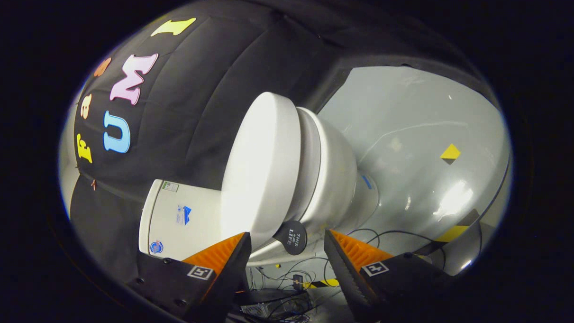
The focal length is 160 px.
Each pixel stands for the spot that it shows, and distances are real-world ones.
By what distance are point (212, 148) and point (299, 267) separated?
868 mm

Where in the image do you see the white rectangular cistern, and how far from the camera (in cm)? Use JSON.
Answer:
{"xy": [179, 219], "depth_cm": 36.5}

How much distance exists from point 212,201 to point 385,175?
24.33 inches

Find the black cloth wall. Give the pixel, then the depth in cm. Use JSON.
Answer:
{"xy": [193, 113], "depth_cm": 66.0}

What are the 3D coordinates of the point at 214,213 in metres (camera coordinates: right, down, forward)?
(-0.250, 0.200, 0.460)

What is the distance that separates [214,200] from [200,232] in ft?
0.52

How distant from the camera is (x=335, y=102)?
0.77 meters

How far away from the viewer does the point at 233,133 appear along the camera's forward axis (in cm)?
81.6

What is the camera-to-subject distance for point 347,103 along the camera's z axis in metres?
0.69

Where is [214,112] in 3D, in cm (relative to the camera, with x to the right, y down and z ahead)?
(-36.7, -29.6, 70.2)

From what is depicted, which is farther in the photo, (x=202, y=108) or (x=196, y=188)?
(x=202, y=108)

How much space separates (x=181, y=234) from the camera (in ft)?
1.08

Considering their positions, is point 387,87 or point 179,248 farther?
point 387,87

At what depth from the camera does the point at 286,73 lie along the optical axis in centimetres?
68.1

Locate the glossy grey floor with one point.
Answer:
(420, 136)

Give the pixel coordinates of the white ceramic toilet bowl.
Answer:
[332,183]

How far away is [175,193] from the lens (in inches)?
17.19

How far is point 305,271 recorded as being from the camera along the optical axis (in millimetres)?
534

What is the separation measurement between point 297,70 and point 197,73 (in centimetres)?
51.0

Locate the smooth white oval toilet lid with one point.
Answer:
(259, 169)

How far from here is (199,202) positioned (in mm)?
466

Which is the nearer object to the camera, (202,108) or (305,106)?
(202,108)
